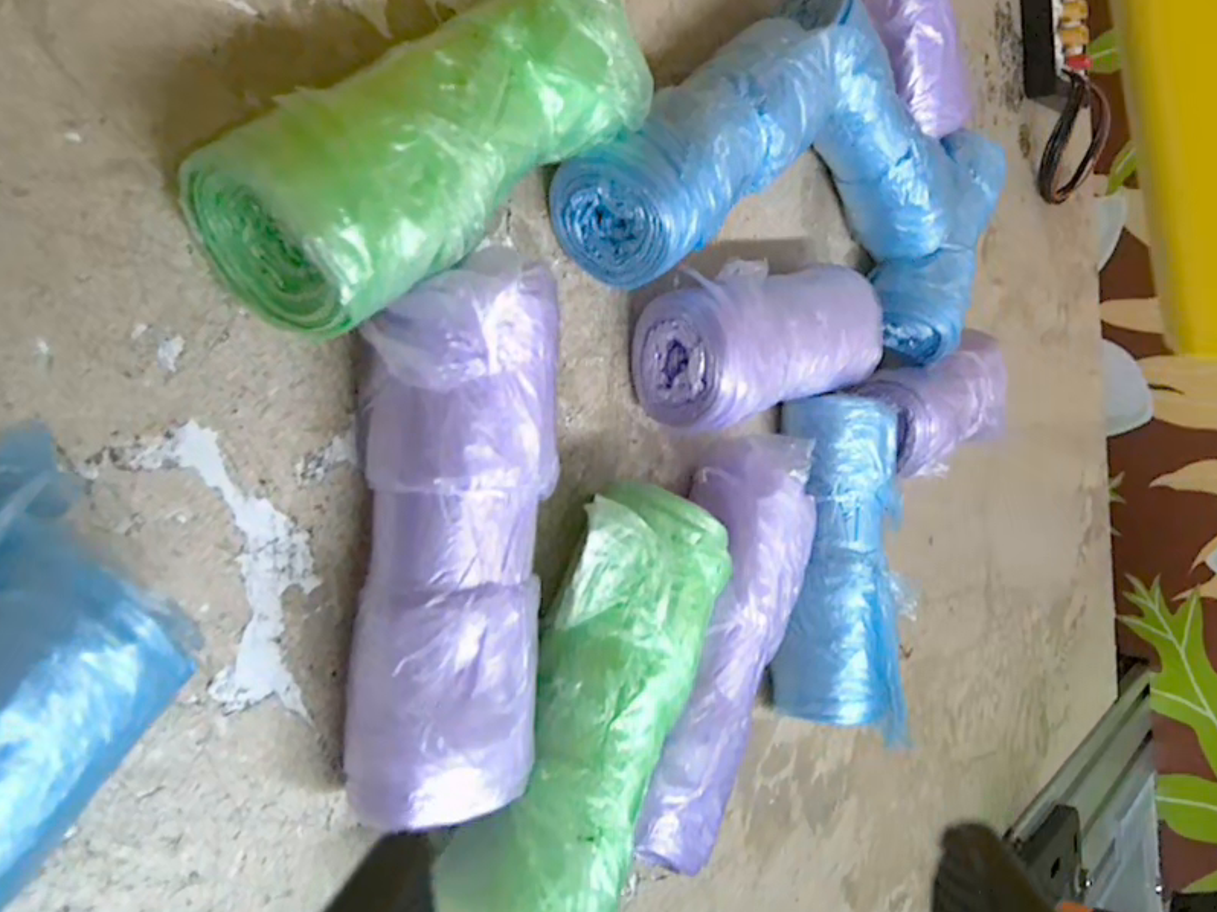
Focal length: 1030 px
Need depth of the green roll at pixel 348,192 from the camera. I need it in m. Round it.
0.18 meters.
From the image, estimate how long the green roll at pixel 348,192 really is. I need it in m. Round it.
0.10 meters.
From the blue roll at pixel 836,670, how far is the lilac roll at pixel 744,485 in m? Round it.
0.08 meters.
